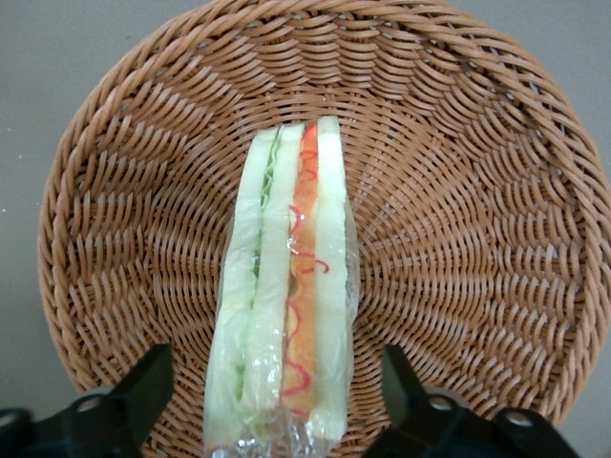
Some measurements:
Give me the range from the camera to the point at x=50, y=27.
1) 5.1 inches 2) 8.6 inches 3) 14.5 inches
2)
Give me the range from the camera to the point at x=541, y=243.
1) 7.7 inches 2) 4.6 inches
1)
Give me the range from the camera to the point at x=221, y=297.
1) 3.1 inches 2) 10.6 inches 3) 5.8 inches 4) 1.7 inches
3)
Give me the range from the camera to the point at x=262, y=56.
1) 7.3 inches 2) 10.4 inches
1)
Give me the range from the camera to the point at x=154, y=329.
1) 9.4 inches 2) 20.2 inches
1)
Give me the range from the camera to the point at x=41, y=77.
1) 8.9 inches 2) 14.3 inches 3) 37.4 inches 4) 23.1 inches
1)
